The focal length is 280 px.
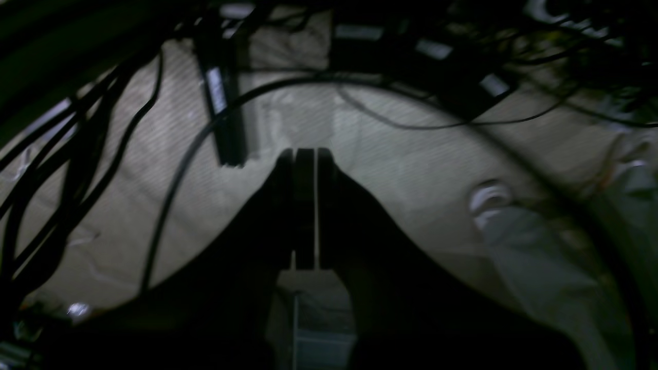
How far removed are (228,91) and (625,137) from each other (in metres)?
0.95

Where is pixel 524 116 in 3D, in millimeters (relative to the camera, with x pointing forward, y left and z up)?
(644, -449, 157)

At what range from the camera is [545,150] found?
70.2 centimetres

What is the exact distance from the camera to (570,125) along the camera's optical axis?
65.6 cm

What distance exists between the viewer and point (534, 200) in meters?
0.81

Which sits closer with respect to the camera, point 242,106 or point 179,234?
point 242,106

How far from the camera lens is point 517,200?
0.81 m

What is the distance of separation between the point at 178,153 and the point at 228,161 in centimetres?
12.8

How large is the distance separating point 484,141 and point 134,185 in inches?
37.50

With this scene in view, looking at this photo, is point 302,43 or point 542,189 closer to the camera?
point 302,43

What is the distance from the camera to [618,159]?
71.7 centimetres

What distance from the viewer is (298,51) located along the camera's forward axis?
56.1 centimetres

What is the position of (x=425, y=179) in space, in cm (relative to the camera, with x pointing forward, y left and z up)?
(77.2, -26.4, 1.7)

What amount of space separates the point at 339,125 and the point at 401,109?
0.15 m

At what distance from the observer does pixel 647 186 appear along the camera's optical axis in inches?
26.08

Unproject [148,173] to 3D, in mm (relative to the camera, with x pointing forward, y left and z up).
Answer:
(775, 497, 33)

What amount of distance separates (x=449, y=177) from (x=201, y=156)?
0.66 meters

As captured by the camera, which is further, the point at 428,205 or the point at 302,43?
the point at 428,205

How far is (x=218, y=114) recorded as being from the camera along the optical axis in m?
0.66

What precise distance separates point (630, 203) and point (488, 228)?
0.33 m

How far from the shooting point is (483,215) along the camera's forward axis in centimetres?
80.2
